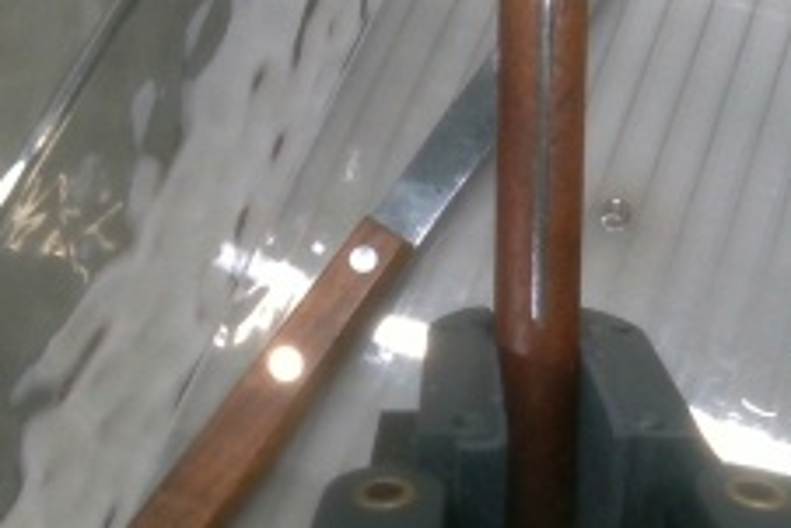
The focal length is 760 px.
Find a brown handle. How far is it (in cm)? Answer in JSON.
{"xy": [208, 484], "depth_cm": 15.0}
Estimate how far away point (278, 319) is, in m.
0.17
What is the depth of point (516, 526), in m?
0.09
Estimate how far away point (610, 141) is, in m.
0.18
